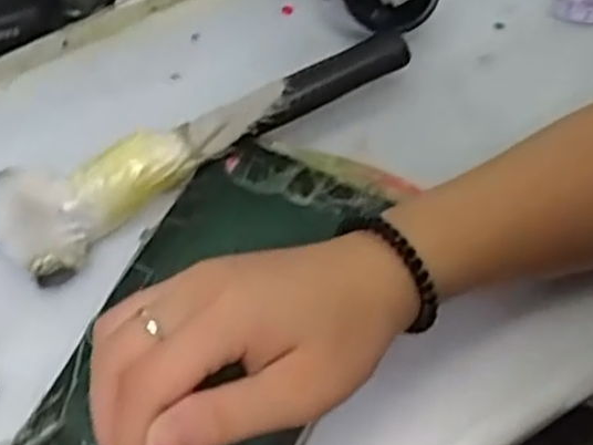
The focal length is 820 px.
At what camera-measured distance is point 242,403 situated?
0.275 m

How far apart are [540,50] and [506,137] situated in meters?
0.061

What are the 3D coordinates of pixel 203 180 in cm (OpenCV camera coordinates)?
(-4.8, -2.1, 41.3)

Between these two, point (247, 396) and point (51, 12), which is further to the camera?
point (51, 12)

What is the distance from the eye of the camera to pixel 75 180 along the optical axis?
397 millimetres

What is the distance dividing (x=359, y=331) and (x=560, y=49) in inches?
10.43

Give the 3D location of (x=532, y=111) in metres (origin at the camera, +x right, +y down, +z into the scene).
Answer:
(0.133, -0.063, 0.460)

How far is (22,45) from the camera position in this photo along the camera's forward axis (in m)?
0.493

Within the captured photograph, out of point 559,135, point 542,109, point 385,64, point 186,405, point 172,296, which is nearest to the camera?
point 186,405

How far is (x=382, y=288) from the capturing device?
0.985ft

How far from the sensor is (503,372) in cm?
36.9

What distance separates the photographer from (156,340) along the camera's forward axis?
0.285 m

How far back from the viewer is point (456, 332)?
1.206ft

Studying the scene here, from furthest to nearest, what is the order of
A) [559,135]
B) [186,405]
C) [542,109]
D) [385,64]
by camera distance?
[542,109] → [385,64] → [559,135] → [186,405]

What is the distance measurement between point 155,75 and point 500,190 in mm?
227

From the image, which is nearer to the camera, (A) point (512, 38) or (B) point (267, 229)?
(B) point (267, 229)

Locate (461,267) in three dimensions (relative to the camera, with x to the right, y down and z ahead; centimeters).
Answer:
(7.1, 1.9, 35.2)

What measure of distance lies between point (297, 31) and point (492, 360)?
0.230 metres

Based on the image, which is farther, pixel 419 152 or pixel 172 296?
pixel 419 152

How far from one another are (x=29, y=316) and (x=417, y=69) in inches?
9.62

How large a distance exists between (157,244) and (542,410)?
0.192 m

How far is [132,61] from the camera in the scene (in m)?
0.480

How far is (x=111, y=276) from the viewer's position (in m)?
0.400
